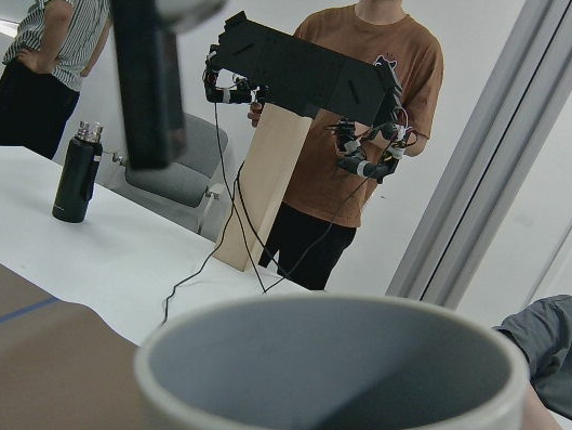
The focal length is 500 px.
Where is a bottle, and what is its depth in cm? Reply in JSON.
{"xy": [76, 174], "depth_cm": 108.1}
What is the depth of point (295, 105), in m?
1.103
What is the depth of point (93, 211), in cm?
123.2
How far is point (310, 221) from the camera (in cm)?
156.4
